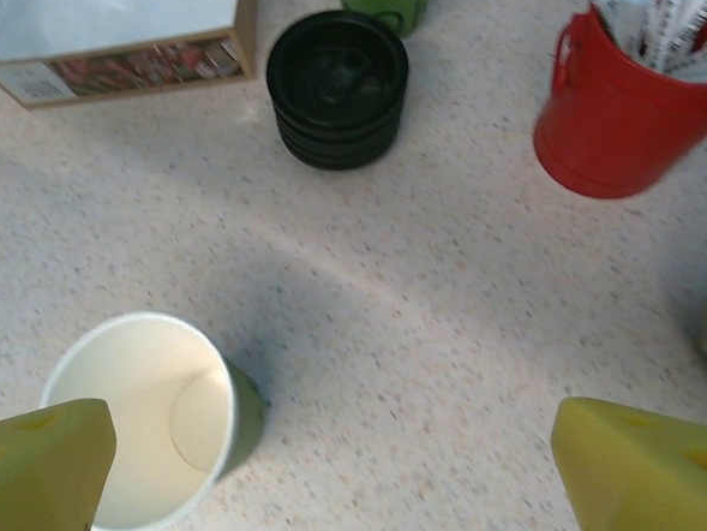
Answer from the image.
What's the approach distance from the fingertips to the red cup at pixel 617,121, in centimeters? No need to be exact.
Close to 19 cm.
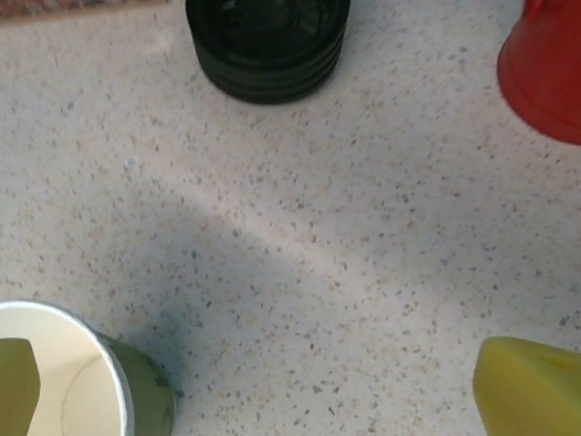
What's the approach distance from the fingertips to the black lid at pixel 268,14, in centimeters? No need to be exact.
Close to 23 cm.
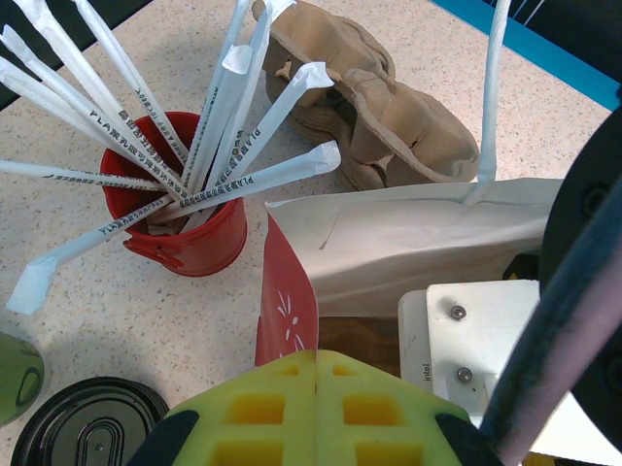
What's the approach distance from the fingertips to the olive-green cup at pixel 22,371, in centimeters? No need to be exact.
Close to 12 cm.
